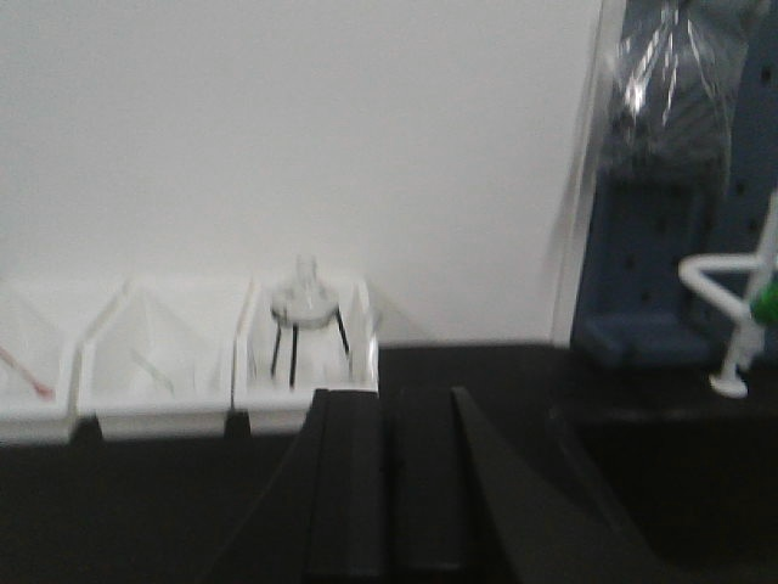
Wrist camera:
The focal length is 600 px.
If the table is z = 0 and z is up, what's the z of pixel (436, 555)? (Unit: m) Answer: 0.368
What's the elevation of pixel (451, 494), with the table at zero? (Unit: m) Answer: 0.367
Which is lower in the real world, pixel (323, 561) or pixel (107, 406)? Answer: pixel (107, 406)
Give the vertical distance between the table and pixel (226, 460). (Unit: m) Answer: 0.000
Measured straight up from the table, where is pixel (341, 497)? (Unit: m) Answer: 0.370
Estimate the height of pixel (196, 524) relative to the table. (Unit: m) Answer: 0.000
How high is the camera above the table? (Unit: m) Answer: 0.429
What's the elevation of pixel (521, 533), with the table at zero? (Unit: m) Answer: 0.375
